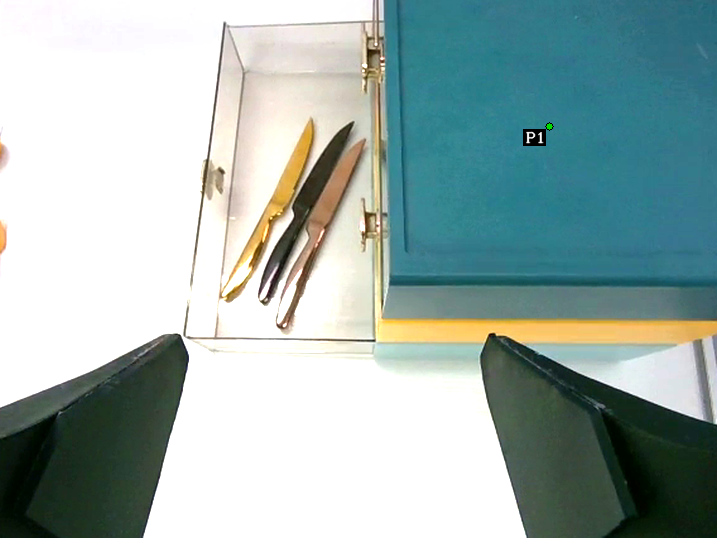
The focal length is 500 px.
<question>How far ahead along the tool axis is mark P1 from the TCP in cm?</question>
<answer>14.8 cm</answer>
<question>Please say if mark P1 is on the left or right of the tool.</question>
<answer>right</answer>
